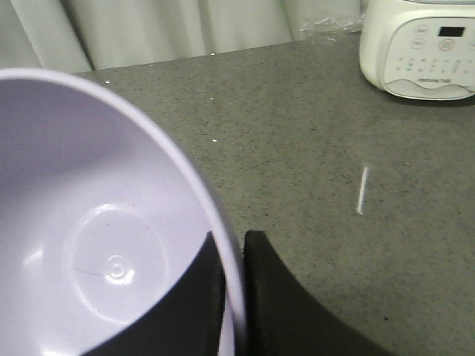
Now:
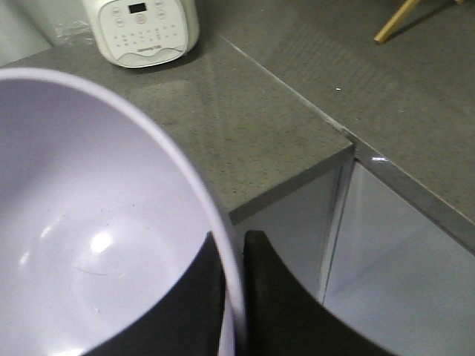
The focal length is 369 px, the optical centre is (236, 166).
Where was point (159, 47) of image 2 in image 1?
[447, 82]
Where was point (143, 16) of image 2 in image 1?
[452, 43]
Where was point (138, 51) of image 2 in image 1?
[418, 80]
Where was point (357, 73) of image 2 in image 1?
out of view
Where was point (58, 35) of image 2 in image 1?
[301, 28]
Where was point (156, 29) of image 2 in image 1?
[458, 60]
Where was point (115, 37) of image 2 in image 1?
[400, 58]
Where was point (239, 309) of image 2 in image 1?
moved
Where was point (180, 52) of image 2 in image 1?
[470, 93]
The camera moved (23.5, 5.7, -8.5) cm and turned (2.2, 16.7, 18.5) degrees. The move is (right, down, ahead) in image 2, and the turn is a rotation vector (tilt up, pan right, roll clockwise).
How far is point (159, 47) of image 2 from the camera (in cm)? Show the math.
Same point in image 1: (447, 82)
Lens distortion: small
Corrected for the turn = (447, 82) rotated by (-2.2, -16.7, -18.5) degrees = (292, 65)
Parallax in x = 292 - 159 = 133 px
Pixels from centre = 292 - 236 = 56 px
Depth = (focal length × move right - pixels from centre × move ahead) / parallax = (369 × 23.5 - 56 × (-8.5)) / 133 = (8671.5 - (-476)) / 133 = 9147.5 / 133 = 68.8 cm
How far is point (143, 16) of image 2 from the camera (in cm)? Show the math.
Same point in image 1: (452, 43)
Lens distortion: small
Corrected for the turn = (452, 43) rotated by (-2.2, -16.7, -18.5) degrees = (285, 31)
Parallax in x = 285 - 143 = 142 px
Pixels from centre = 285 - 236 = 49 px
Depth = (focal length × move right - pixels from centre × move ahead) / parallax = (369 × 23.5 - 49 × (-8.5)) / 142 = (8671.5 - (-416.5)) / 142 = 9088 / 142 = 64.0 cm
